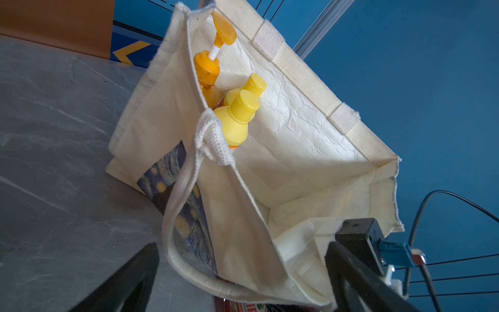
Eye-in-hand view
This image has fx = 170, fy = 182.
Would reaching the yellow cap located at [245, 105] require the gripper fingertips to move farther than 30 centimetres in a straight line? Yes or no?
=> No.
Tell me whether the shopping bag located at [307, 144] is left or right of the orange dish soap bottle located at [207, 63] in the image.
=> Right.
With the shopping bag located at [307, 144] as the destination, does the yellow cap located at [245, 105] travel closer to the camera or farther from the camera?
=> Farther.
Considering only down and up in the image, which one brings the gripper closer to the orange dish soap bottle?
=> Up.
